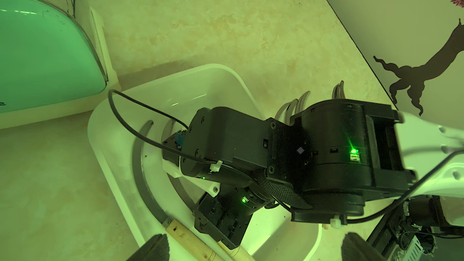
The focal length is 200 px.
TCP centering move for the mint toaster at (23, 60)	left: 9.4 inches / up: 2.1 inches
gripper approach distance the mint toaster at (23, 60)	6.2 inches
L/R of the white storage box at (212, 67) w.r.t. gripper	left
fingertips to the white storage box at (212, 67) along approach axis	12.3 inches
